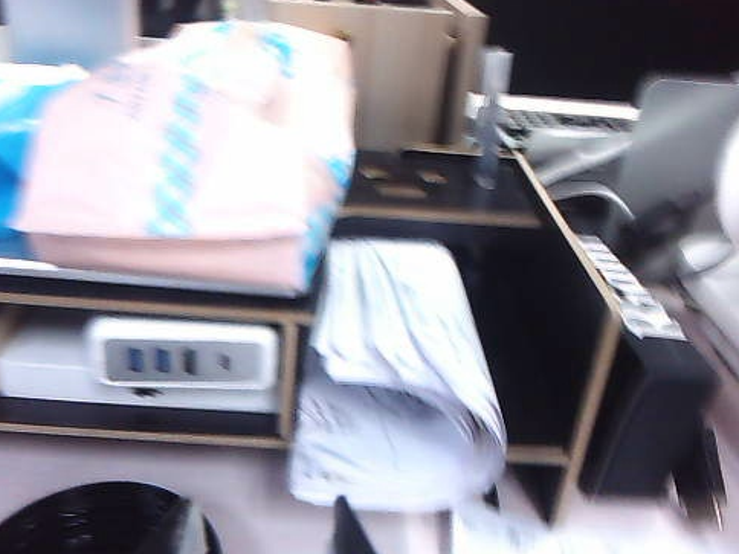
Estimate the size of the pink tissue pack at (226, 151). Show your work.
Actual size ≈ 13.7 cm
Endpoints: (39, 129), (351, 166)
Size in pixels = √((351 - 39)² + (166 - 129)²) = 314 px
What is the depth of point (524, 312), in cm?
39.1
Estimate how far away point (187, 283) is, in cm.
28.4
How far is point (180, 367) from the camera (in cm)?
29.8
